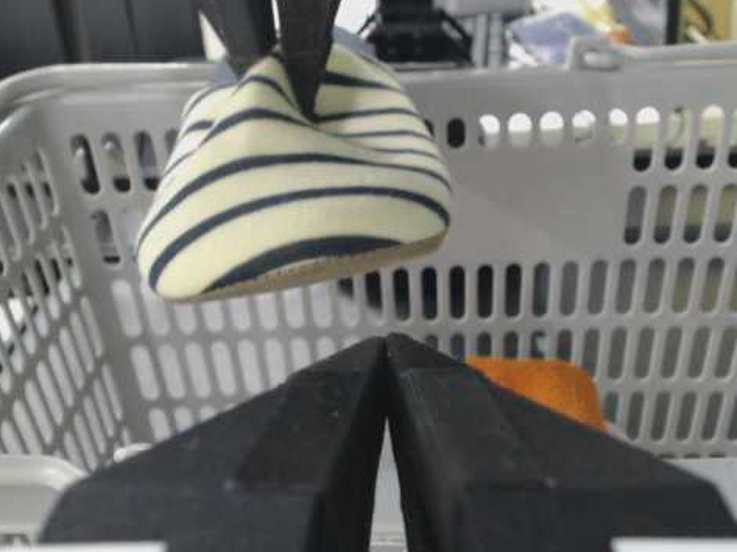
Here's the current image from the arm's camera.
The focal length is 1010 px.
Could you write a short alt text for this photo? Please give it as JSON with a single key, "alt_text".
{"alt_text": "A striped slipper held up by a dark gripper in front of a grey plastic basket, with an orange item behind another pair of dark gripper fingers in the foreground."}

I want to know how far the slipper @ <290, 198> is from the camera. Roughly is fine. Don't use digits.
Nine inches

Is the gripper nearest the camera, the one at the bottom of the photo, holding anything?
No, its dark fingers come together at the tips with nothing visible between them.

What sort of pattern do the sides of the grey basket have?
The basket's sides are covered in rows of rounded, upright slots.

